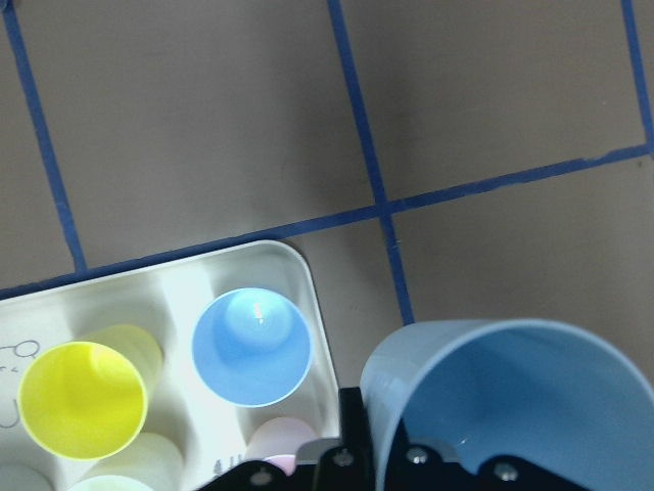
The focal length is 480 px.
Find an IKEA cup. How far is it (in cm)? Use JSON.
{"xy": [85, 393], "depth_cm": 33.1}
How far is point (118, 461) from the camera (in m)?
0.334
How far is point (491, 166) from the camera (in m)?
0.382
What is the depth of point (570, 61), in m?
0.379
